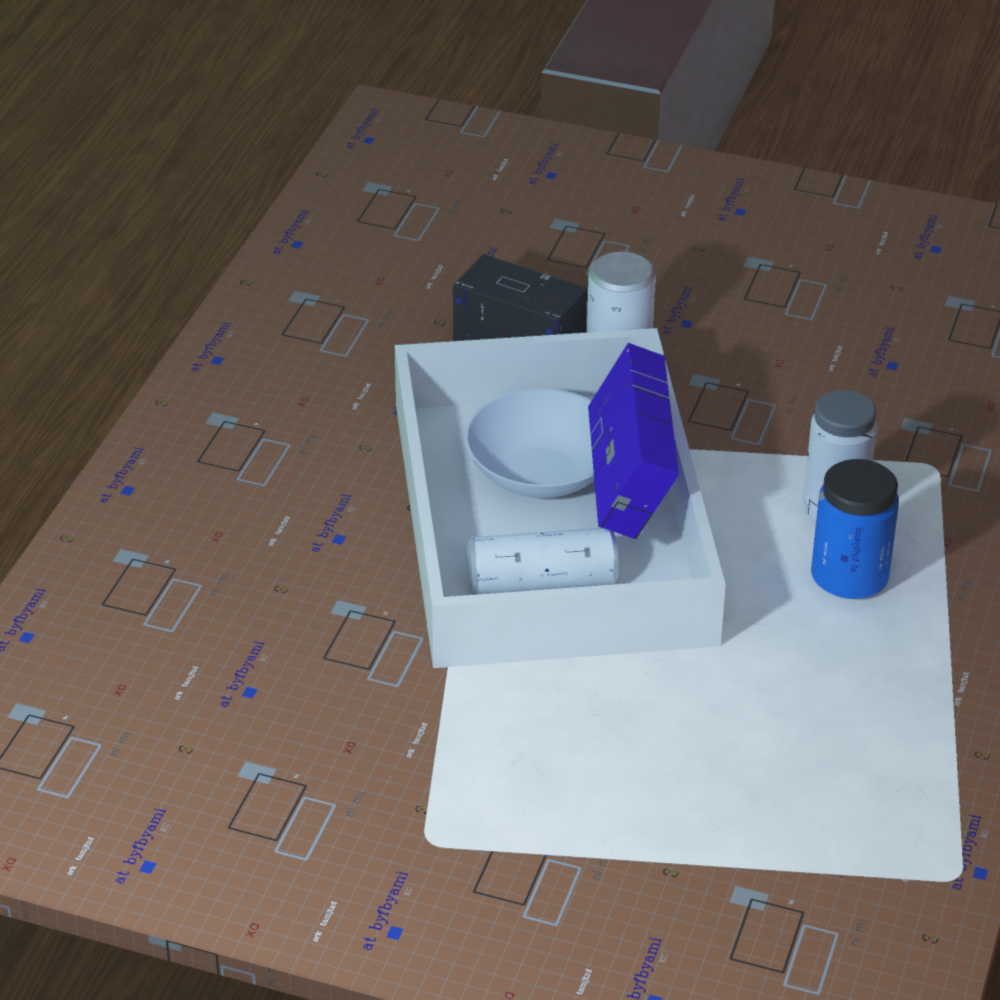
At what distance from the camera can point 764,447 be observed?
2669 millimetres

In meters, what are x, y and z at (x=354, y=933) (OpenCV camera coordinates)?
(-0.117, 0.349, 2.193)

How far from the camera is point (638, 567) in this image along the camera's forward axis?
2528 millimetres

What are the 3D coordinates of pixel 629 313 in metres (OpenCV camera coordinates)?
(0.128, -0.184, 2.683)

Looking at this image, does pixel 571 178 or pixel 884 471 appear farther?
pixel 571 178

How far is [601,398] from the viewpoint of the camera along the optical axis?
2.58 m

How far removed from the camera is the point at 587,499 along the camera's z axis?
2.60 m

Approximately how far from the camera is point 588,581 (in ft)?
8.14

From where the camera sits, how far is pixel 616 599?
2.40m

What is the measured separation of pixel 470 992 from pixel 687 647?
1.440 feet

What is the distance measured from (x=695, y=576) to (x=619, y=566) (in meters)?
0.08

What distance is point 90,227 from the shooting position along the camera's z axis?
13.402ft

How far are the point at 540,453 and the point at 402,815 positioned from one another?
0.49 metres

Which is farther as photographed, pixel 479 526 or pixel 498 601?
pixel 479 526

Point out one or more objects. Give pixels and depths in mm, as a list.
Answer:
- jar (855, 529): 2439 mm
- box (515, 303): 2721 mm

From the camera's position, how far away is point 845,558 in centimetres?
246.3

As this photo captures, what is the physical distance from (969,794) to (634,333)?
0.62m
